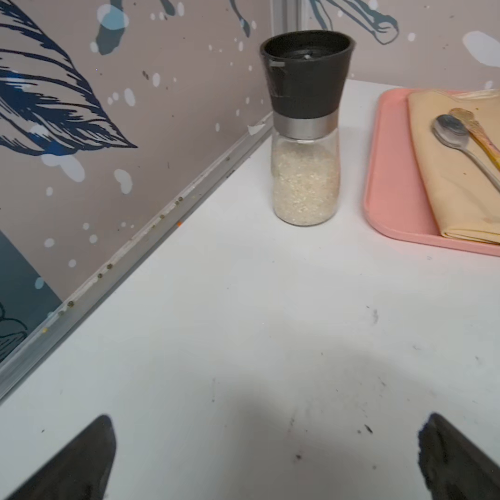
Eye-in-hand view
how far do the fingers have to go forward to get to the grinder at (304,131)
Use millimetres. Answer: I'd say 178 mm.
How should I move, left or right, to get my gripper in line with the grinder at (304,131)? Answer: I'm going with right.
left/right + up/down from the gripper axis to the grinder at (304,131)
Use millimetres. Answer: Go 28 mm right and 57 mm up.
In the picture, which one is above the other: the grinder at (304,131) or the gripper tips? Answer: The grinder at (304,131) appears above the gripper tips in the picture.
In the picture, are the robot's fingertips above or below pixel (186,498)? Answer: The robot's fingertips appear above pixel (186,498) in the picture.
